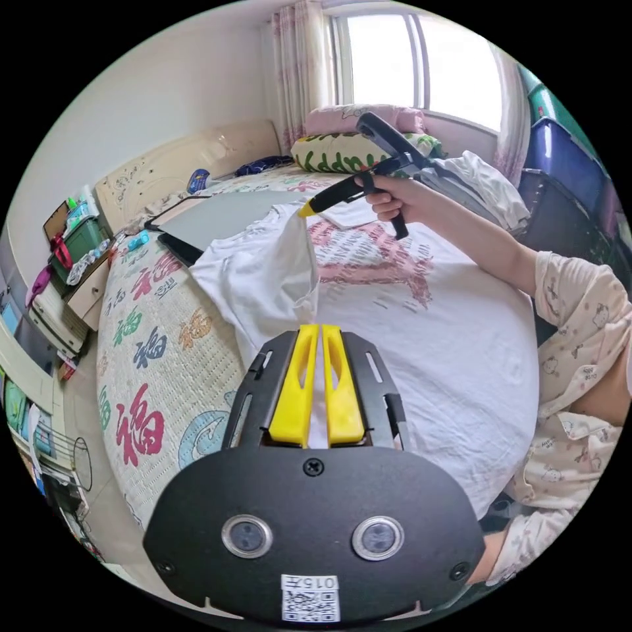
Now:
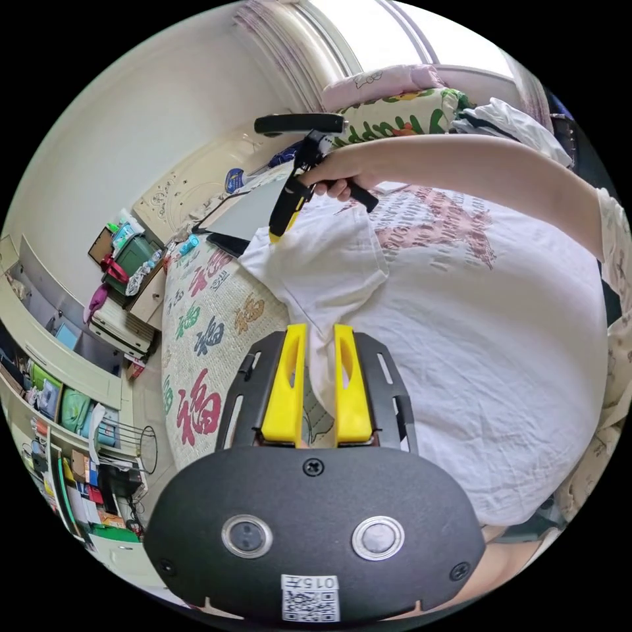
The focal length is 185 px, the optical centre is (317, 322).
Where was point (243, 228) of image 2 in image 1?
[197, 235]
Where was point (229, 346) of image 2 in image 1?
[172, 362]
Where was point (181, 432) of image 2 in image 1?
[122, 451]
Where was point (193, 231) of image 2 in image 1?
[146, 226]
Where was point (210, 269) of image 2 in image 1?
[156, 273]
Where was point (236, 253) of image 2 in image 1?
[186, 260]
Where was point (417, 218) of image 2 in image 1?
[367, 258]
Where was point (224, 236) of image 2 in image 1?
[176, 239]
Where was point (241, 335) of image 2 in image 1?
[186, 351]
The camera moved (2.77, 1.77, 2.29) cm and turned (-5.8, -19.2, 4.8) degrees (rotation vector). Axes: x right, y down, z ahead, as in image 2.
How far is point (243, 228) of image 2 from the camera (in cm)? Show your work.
In image 1: (197, 235)
Lens distortion: too large to triangulate
Depth ≈ 103.9 cm
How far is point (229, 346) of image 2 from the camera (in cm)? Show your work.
In image 1: (172, 362)
Lens distortion: too large to triangulate
Depth ≈ 53.8 cm
